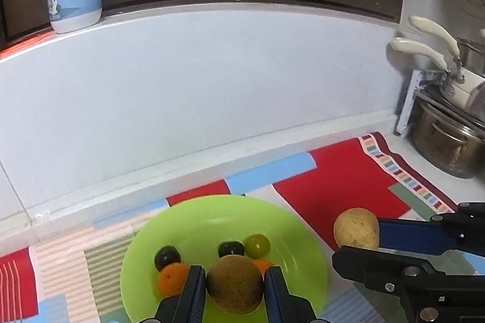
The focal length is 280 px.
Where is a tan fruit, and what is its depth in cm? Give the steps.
Position in the image: (233, 277)
Edges: (234, 254), (234, 313)
Span in pixels = 313 − 254 = 59 px
True span ≈ 2.7 cm
Depth = focal length × true span ÷ span in pixels = 280 × 2.7 ÷ 59 = 12.8 cm
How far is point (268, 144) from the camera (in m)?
0.413
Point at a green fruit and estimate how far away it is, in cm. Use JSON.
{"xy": [256, 244], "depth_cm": 29.9}
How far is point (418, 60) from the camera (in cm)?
47.3
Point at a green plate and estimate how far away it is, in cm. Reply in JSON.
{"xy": [196, 225], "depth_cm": 33.9}
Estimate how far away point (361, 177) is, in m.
0.431
